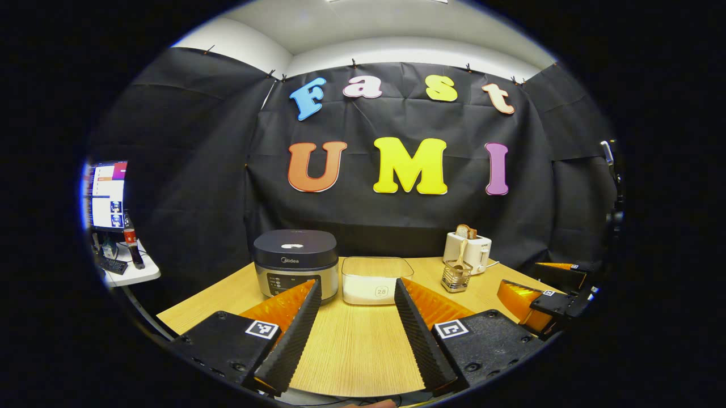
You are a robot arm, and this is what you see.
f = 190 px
Operator: The toaster at x=468, y=251 is further than the rice box at x=374, y=280 by how much? Report lengths in cm. Number only.
Robot: 13.6
Operator: Range to the holder at x=456, y=276? Report lengths in cm. Number only.
Robot: 43.7
Operator: Does the point at x=511, y=168 or the point at x=414, y=330 sit farther from the camera?
Robot: point at x=511, y=168
Operator: How far does the camera sit from the point at x=400, y=97? Report lengths in cm. Number only.
Robot: 74.4
Operator: For the point at x=367, y=203 and the point at x=314, y=262, which is farther from the camera?
Robot: point at x=367, y=203
Operator: Could you check if the point at x=329, y=98 is closer to the camera than 50 cm? Return a boolean.
Robot: False
